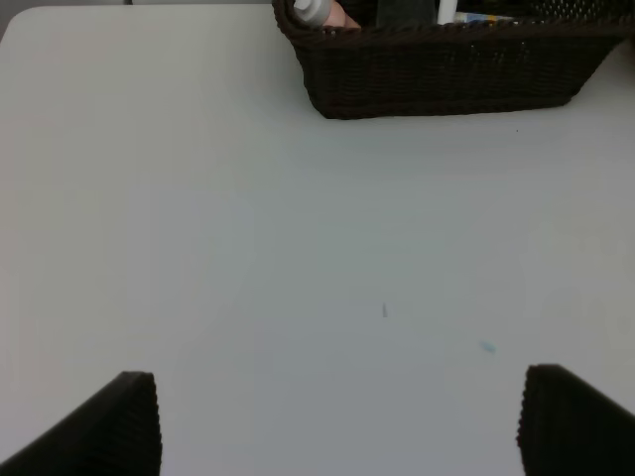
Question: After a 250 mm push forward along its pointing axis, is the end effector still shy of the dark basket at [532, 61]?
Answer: yes

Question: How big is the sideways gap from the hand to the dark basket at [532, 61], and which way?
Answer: About 6.1 in to the right.

